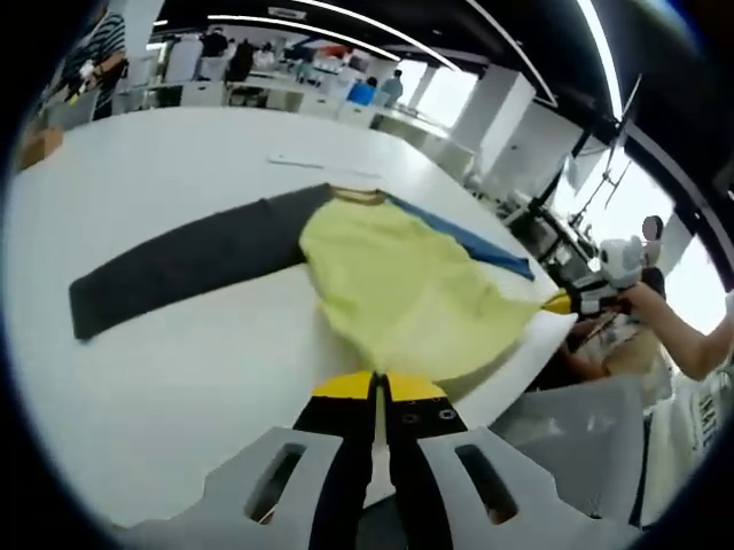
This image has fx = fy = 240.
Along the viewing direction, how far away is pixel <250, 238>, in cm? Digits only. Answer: 27.7
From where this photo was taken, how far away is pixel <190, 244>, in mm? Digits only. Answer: 228
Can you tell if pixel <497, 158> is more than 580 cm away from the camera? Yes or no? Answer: no
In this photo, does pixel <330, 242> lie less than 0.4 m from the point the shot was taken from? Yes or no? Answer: yes
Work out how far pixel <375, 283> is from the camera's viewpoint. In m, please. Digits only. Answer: 0.298
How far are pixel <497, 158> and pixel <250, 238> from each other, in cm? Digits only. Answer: 465.8
